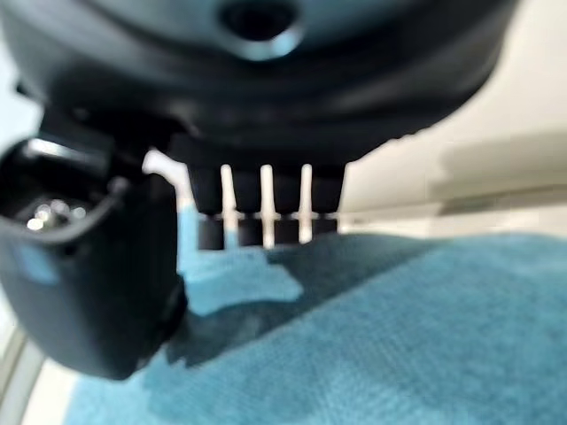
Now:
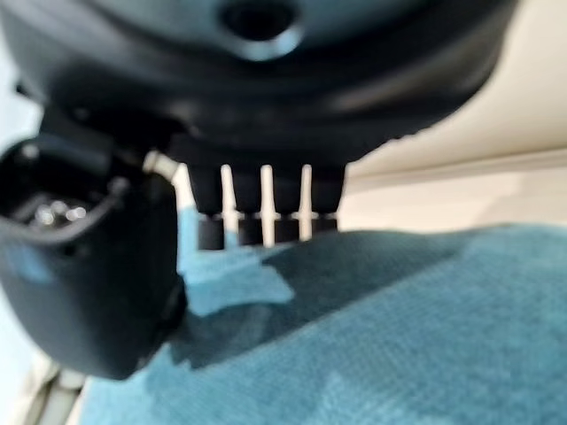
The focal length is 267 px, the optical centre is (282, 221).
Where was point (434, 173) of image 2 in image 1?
hidden
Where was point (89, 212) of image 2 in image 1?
on the gripper
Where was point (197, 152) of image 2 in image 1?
on the gripper
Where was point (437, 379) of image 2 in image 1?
moved
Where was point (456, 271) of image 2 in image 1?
moved
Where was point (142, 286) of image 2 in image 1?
on the gripper
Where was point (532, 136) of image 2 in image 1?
[383, 201]
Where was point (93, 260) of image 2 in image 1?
on the gripper
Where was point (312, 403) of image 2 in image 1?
moved
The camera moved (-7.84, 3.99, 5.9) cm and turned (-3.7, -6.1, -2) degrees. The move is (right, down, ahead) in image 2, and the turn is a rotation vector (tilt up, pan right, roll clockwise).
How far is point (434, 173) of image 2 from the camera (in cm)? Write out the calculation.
In image 1: hidden, so can't triangulate
Depth by eye ≈ 36.2 cm
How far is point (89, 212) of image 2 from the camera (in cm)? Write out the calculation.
In image 1: it moves with the camera, so can't triangulate
Depth by eye ≈ 6.2 cm
